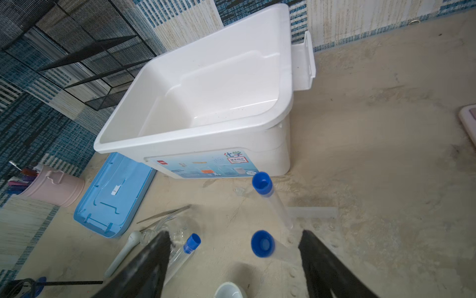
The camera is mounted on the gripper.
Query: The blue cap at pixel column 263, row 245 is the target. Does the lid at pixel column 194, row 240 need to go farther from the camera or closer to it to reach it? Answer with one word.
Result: Closer.
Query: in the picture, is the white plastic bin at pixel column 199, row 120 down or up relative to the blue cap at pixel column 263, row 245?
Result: Up.
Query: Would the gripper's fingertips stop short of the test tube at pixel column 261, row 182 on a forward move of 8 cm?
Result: No.
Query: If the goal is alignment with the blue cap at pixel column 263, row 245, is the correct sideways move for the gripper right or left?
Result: Right.
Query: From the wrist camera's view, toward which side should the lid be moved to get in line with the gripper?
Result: Right.
